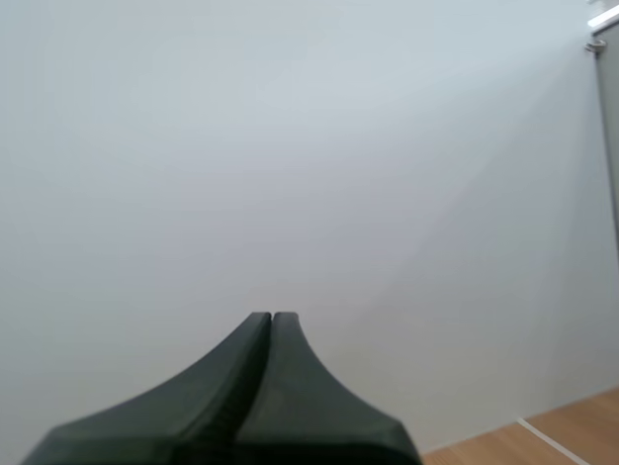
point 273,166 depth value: 50.1 centimetres
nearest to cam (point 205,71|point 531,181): point 205,71
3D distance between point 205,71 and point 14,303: 35.8 centimetres
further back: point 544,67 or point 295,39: point 544,67
